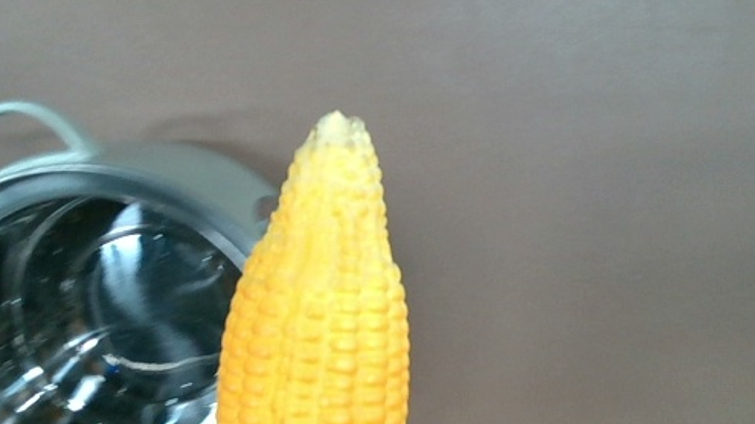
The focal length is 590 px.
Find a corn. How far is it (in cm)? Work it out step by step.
Pixel: (314, 346)
Edge pixels: (220, 366), (408, 375)
Size in the image = sqrt((408 - 220)^2 + (375 - 366)^2) = 188 px
Real size ≈ 4.0 cm
Depth = focal length * real size / size in the image = 590 * 4.0 / 188 = 12.6 cm
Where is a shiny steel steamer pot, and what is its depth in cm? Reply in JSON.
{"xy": [60, 304], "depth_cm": 41.8}
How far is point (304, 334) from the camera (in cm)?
11.9
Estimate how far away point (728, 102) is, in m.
0.406
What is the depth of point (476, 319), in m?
0.453
